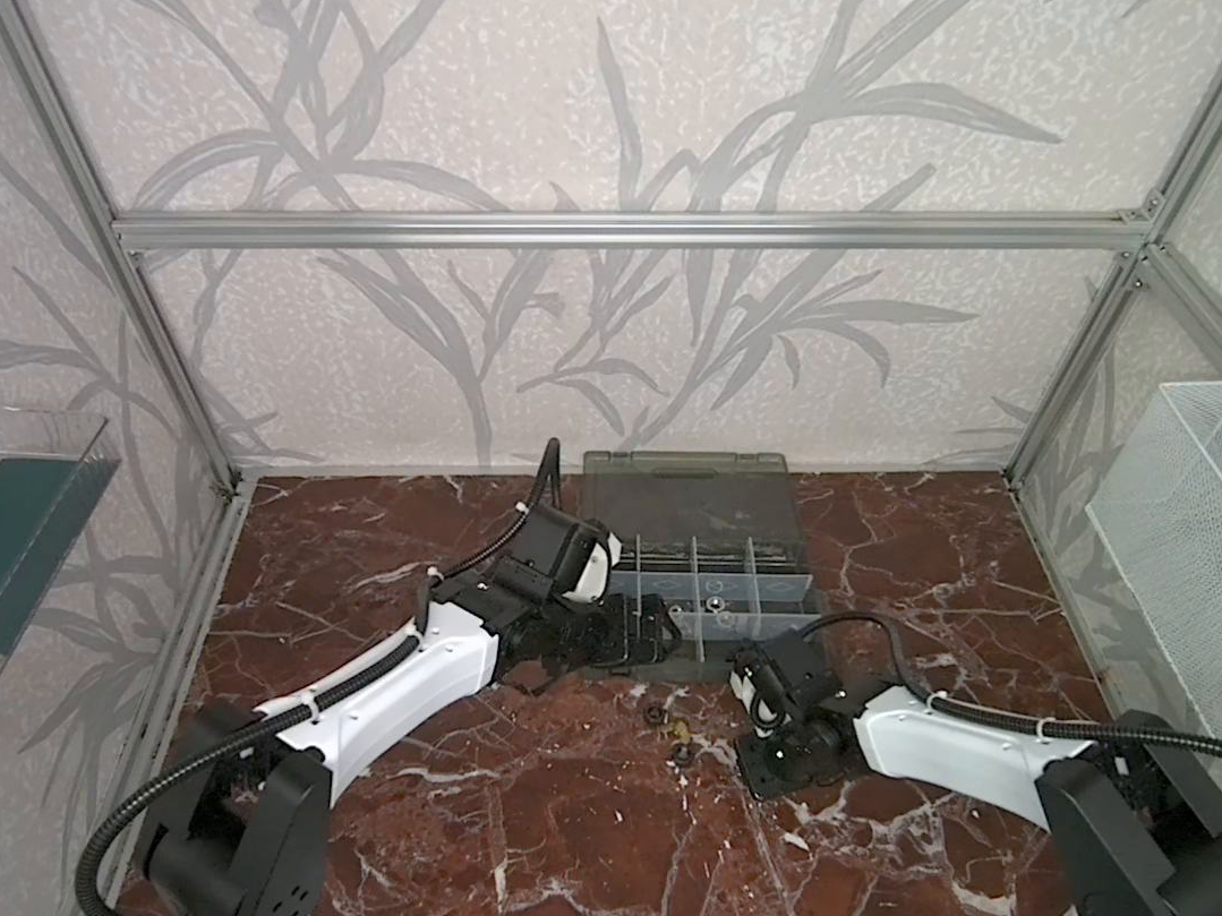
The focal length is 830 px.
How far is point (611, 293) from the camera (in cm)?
106.3
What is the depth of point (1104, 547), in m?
0.899
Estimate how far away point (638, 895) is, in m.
0.859
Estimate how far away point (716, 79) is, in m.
0.865
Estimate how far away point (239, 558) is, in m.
1.149
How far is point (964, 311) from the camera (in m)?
1.084
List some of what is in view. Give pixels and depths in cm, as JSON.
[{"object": "aluminium frame post", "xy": [1071, 371], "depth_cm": 111.4}, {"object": "aluminium back crossbar", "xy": [1070, 231], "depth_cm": 96.9}]
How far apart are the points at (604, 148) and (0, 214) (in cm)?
61.2
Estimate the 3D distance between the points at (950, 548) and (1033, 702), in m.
0.240
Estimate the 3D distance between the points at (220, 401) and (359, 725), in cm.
82.8
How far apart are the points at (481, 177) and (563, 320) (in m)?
0.211
